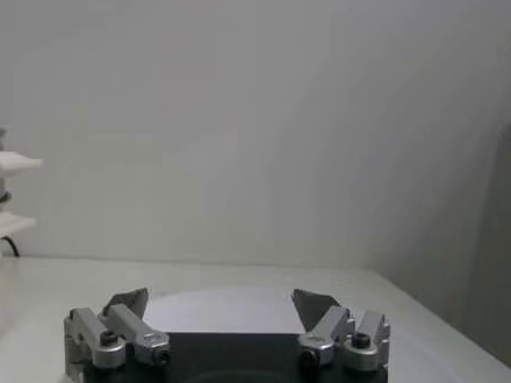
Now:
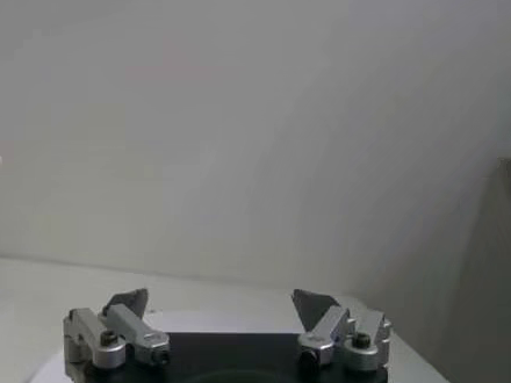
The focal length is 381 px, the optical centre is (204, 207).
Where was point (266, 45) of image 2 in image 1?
[269, 37]
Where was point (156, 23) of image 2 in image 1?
[164, 27]
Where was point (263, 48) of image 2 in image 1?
[266, 40]
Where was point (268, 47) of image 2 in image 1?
[272, 38]
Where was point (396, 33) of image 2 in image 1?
[394, 13]
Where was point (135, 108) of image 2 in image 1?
[151, 108]
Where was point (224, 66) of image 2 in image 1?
[231, 61]
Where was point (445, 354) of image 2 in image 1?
[468, 320]
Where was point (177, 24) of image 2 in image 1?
[183, 26]
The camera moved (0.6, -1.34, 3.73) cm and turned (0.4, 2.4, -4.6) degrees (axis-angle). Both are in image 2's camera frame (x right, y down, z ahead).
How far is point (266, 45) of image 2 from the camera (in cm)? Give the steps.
In image 1: (269, 37)
Lens distortion: small
Corrected for the turn = (269, 37) rotated by (-0.4, -2.4, 4.6) degrees = (266, 46)
Parallax in y = 46 - 45 = 1 px, too small to triangulate
Estimated depth ≈ 60.0 cm
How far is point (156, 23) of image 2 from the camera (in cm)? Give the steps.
In image 1: (164, 27)
Lens distortion: small
Corrected for the turn = (164, 27) rotated by (-0.4, -2.4, 4.6) degrees = (162, 26)
Parallax in x = 162 - 156 = 6 px, too small to triangulate
Estimated depth ≈ 59.3 cm
